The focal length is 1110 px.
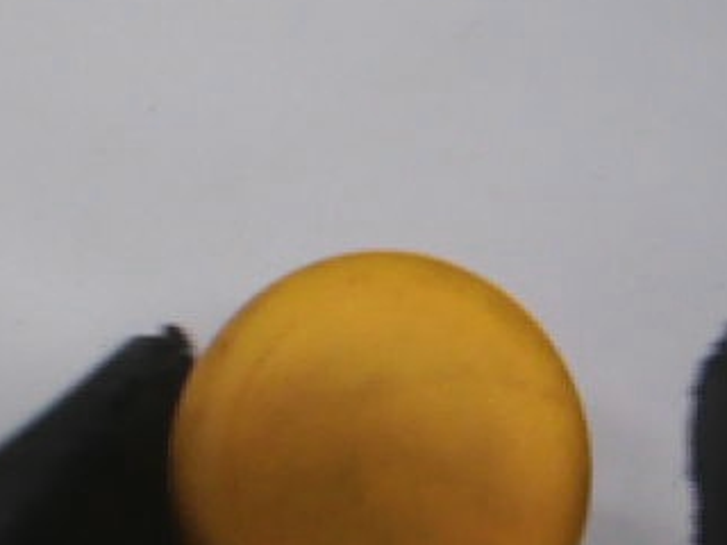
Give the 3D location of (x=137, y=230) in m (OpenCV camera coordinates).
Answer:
(-0.036, -0.007, 0.181)

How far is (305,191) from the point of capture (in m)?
0.187

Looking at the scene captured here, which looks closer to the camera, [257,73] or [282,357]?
[282,357]

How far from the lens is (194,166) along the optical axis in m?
0.186

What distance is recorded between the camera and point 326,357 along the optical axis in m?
0.103

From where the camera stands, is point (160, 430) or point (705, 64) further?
point (705, 64)

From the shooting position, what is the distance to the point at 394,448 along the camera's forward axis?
101 mm

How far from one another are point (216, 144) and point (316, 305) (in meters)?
0.088

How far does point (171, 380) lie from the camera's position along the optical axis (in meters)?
0.112

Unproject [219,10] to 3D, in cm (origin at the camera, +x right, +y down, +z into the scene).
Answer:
(-2.5, -4.6, 19.4)

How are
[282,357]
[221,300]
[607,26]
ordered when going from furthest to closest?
[607,26]
[221,300]
[282,357]

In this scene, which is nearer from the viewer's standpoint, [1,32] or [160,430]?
[160,430]

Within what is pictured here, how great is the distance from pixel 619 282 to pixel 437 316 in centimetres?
9.3

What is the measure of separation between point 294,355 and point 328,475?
11 millimetres

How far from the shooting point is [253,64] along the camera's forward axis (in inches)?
7.55

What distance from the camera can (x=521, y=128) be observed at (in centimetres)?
19.5

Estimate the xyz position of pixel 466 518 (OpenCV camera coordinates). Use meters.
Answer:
(0.009, 0.021, 0.100)

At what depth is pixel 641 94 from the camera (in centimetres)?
20.0

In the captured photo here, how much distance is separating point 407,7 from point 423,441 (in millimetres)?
116

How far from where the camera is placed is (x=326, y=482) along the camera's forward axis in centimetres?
10.0

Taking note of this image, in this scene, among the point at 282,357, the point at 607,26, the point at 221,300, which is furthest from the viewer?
the point at 607,26

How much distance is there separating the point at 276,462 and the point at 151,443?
0.013 meters
